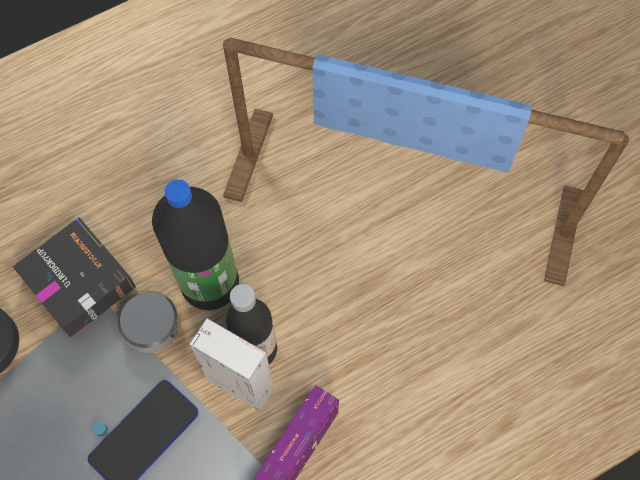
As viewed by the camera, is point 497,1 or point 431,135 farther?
point 497,1

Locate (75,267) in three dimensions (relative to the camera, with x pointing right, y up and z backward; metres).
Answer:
(-0.353, -0.040, -1.313)

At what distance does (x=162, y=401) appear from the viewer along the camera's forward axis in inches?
50.19

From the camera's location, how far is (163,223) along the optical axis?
3.642 ft

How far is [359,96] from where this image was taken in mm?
1161

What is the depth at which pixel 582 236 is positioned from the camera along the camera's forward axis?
1.377 metres

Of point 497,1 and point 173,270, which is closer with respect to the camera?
point 173,270

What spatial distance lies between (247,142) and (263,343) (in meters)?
0.336

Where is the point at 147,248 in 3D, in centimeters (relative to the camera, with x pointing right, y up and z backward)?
(-26.1, -1.3, -137.7)

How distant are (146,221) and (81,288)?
155mm

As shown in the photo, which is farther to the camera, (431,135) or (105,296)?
(105,296)

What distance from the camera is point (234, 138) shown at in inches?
57.05

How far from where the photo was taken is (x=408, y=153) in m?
1.435

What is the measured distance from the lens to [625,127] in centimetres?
144.9

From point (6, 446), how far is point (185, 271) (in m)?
0.362

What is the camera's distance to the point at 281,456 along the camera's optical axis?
1166mm

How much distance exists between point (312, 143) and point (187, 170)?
20.1 cm
